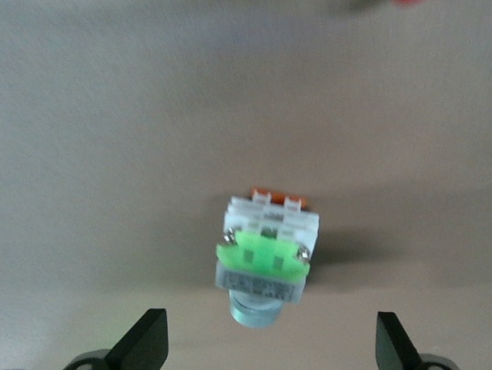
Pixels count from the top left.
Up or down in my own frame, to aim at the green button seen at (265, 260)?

Up

